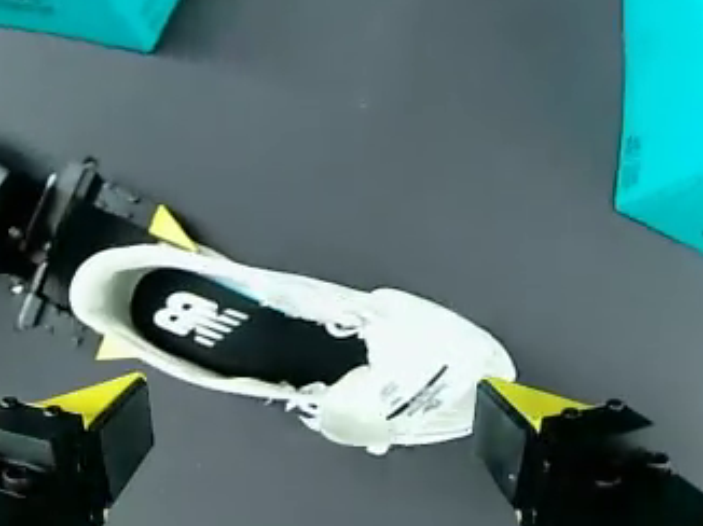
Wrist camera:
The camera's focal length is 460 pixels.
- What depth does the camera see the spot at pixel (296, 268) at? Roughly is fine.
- 33 cm.
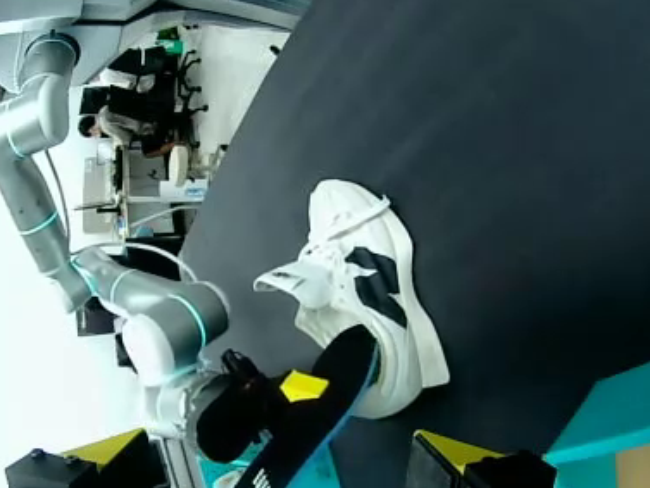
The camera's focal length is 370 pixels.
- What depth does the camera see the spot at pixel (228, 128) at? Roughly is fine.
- 286 cm.
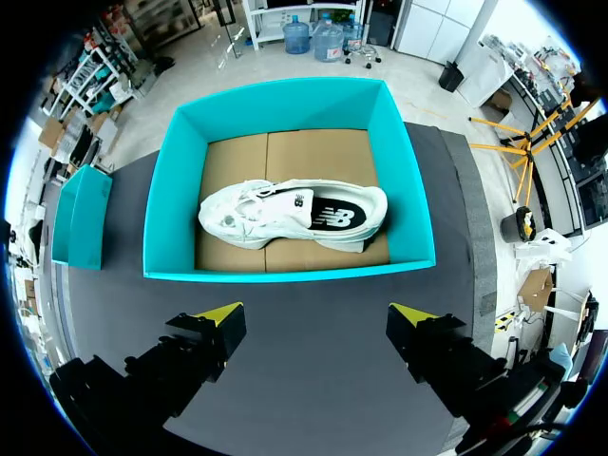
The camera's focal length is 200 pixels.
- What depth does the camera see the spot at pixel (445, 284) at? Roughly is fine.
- 32 cm.
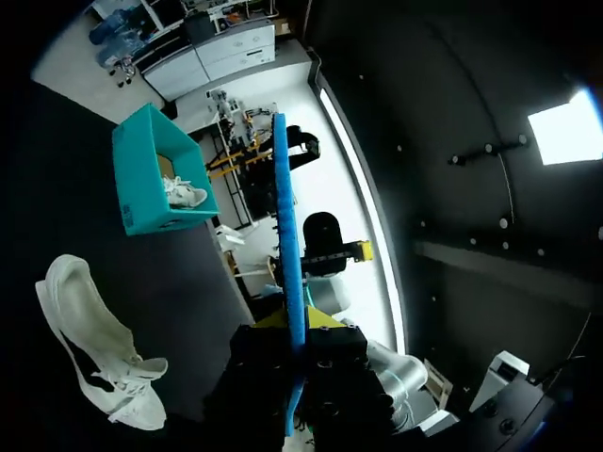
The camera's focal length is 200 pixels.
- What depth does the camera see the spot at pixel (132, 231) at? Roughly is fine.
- 32 cm.
